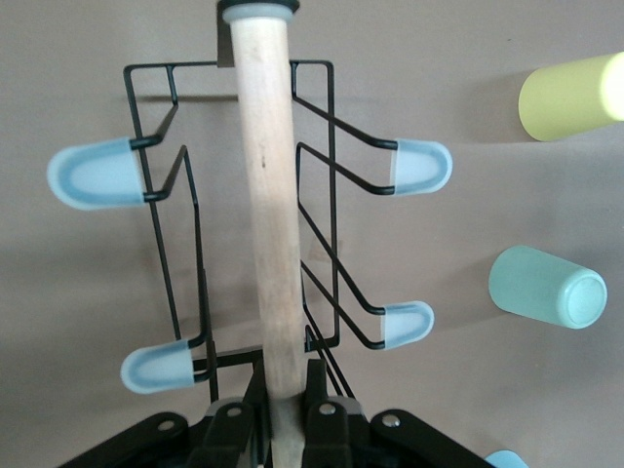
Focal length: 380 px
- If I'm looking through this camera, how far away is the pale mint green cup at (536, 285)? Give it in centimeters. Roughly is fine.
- approximately 36 cm
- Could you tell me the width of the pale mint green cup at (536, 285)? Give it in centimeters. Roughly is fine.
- approximately 6 cm
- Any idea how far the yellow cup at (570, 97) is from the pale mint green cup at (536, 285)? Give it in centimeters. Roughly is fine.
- approximately 18 cm
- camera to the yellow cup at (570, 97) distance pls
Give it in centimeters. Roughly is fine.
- approximately 34 cm
